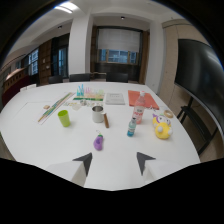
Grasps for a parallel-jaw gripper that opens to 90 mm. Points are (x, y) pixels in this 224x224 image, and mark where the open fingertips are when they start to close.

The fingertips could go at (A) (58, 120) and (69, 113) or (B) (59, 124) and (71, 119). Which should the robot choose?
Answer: A

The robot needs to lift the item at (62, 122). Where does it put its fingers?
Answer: [[57, 119], [70, 114]]

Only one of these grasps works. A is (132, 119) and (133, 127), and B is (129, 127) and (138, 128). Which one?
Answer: A

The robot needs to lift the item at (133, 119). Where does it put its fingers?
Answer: [[128, 119], [136, 126]]

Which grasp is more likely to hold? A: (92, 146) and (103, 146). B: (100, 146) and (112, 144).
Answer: A

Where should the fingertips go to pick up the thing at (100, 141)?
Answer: [[92, 142], [104, 143]]

